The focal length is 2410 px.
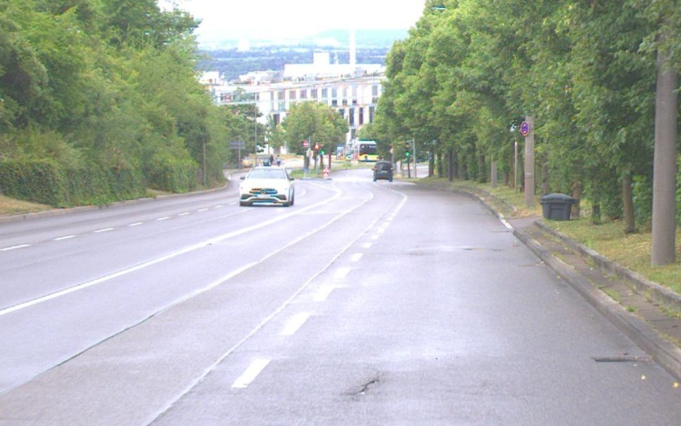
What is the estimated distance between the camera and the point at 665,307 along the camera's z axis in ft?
79.8

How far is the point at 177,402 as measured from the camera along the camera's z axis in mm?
16026

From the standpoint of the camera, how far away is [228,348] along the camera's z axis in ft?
68.7

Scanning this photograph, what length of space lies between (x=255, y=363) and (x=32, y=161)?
54929 mm

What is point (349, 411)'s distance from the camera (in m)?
15.6

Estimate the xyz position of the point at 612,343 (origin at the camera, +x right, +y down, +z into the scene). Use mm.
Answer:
(2455, 1177, 21687)

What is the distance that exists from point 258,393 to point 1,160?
154 feet

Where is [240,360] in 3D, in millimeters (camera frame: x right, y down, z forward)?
(-797, 1164, 19258)

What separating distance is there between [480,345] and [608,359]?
1.81 metres

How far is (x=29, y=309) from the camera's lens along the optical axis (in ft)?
83.6

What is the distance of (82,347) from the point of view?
68.2ft

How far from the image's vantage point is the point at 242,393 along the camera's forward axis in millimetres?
16665

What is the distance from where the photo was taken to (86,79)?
79.6 metres

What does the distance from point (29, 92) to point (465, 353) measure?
5694 cm

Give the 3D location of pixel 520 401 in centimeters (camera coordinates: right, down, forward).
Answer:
(121, 126, 1619)

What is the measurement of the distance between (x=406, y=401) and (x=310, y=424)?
5.64ft

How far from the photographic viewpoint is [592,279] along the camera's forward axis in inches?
1300
